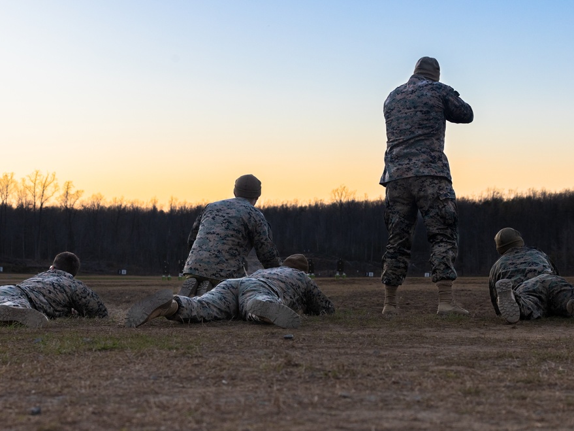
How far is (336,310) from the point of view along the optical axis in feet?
27.1

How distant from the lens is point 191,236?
808cm

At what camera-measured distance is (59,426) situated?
2419mm

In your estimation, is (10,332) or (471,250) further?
(471,250)

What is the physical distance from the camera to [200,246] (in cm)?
724

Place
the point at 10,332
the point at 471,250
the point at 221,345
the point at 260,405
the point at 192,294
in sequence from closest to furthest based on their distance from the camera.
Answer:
the point at 260,405 < the point at 221,345 < the point at 10,332 < the point at 192,294 < the point at 471,250

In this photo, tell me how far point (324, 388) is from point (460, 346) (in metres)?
1.81

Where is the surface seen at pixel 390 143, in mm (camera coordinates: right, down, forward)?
(1136, -786, 7601)

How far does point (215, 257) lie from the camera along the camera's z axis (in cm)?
717

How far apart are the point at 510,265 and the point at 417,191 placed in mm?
1381

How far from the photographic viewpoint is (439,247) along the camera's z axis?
724cm

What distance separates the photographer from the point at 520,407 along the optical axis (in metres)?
2.68

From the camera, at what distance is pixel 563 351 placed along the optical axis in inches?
168

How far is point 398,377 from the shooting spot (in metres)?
3.34

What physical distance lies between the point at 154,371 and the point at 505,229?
5.46 metres

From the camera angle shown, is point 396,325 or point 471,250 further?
point 471,250

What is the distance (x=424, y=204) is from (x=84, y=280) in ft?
76.0

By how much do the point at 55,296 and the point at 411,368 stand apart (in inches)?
178

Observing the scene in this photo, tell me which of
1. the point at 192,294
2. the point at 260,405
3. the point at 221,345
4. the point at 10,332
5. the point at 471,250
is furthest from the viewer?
the point at 471,250

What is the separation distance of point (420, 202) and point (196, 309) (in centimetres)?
271

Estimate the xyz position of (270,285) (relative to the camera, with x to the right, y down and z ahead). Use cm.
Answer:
(-15, 64, 635)

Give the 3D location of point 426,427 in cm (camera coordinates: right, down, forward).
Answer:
(47, 72, 237)

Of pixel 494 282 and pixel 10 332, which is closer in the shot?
pixel 10 332
